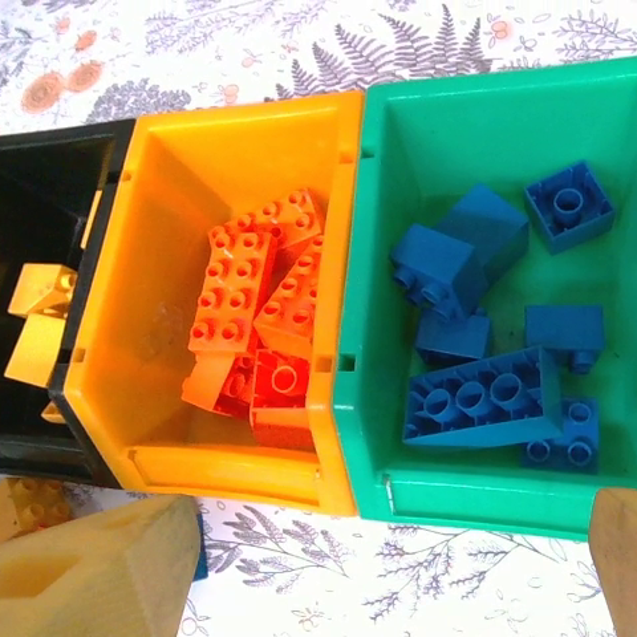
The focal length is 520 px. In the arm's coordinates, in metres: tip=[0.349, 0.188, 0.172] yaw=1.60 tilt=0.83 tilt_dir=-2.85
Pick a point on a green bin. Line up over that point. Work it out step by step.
Green bin: pixel (516, 491)
Spot straight below the gripper: (475, 511)
Offset right in the image: about 0.016 m
Offset up in the image: about 0.007 m
Image right, in the arm's axes = (cos(yaw), sin(yaw)) = (cos(1.60), sin(1.60)) = (-0.029, 1.000)
Image up, in the arm's axes = (-sin(yaw), cos(yaw)) = (-1.000, -0.029)
Move = offset right * image right + offset up * image up = 0.016 * (-0.029, 1.000) + 0.007 * (-1.000, -0.029) = (-0.007, 0.016) m
Goal = tip + move = (0.349, 0.188) + (-0.007, 0.016) = (0.342, 0.204) m
Distance to move = sqrt((-0.007)^2 + 0.016^2) = 0.017 m
Lined up already (within 0.02 m)? 0.017 < 0.02, so yes
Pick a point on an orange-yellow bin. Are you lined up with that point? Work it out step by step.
Orange-yellow bin: pixel (145, 266)
Spot straight below the gripper: (475, 511)
Offset right in the image: about -0.147 m
Offset up in the image: about 0.114 m
Image right, in the arm's axes = (cos(yaw), sin(yaw)) = (cos(1.60), sin(1.60)) = (-0.029, 1.000)
Image up, in the arm's axes = (-sin(yaw), cos(yaw)) = (-1.000, -0.029)
Move = offset right * image right + offset up * image up = -0.147 * (-0.029, 1.000) + 0.114 * (-1.000, -0.029) = (-0.110, -0.150) m
Goal = tip + move = (0.349, 0.188) + (-0.110, -0.150) = (0.239, 0.038) m
Distance to move = sqrt((-0.110)^2 + (-0.150)^2) = 0.186 m
Lined up (within 0.02 m)? 0.186 >= 0.02, so no
